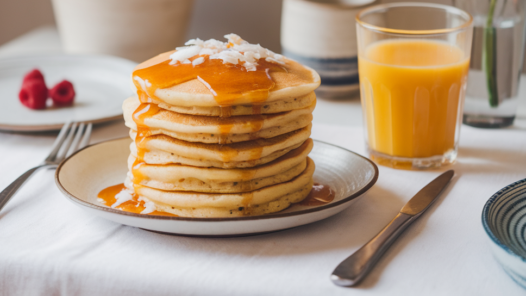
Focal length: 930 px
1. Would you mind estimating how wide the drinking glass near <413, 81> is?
7.3 centimetres
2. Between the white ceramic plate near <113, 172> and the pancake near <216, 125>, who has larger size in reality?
The white ceramic plate
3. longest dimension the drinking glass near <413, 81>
11.5 centimetres
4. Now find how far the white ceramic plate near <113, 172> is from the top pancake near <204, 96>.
11.2 centimetres
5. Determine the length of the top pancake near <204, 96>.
11.0 centimetres
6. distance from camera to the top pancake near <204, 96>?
54.0 centimetres
